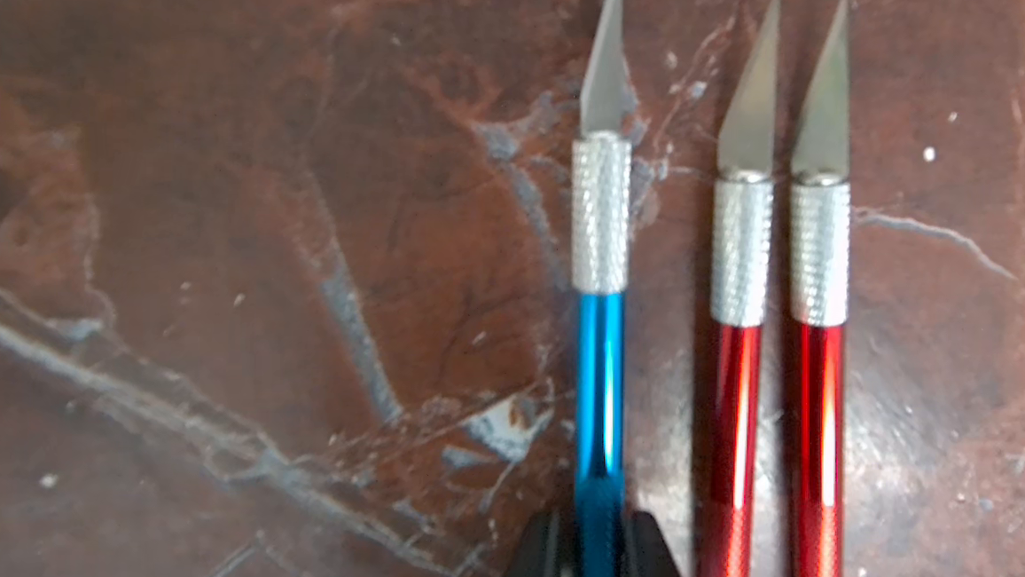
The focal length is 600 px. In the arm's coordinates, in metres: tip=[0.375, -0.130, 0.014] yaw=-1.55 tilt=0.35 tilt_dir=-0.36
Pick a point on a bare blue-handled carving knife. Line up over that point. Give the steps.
Bare blue-handled carving knife: at (599, 394)
Where the gripper would land: (591, 542)
Offset right in the picture ≈ 0.000 m
Offset up in the picture ≈ 0.024 m
Picture right, in the arm's axes = (cos(yaw), sin(yaw)) = (cos(-1.55), sin(-1.55)) = (0.021, -1.000)
Picture up, in the arm's axes = (-sin(yaw), cos(yaw)) = (1.000, 0.021)
Move = offset right × picture right + offset up × picture up = 0.000 × (0.021, -1.000) + 0.024 × (1.000, 0.021) = (0.024, 0.001) m
New position = tip + move = (0.375, -0.130) + (0.024, 0.001) = (0.399, -0.129) m
Distance to move = √(0.024² + 0.001²) = 0.024 m
Lined up before moving (within 0.02 m)? 0.024 ≥ 0.02, so no
